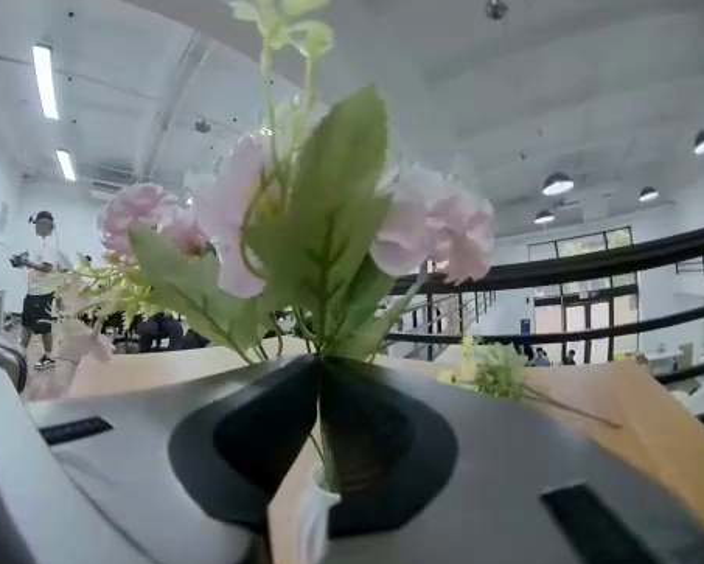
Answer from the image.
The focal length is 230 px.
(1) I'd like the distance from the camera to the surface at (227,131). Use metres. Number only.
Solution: 2.96
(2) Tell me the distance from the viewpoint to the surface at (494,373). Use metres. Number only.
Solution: 0.39
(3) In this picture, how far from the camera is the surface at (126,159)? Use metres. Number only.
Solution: 2.86
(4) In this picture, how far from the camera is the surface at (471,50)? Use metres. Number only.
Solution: 1.81
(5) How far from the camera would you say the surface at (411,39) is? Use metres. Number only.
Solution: 1.70
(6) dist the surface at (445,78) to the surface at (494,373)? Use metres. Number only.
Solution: 3.48
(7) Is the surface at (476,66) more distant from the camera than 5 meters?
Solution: No.
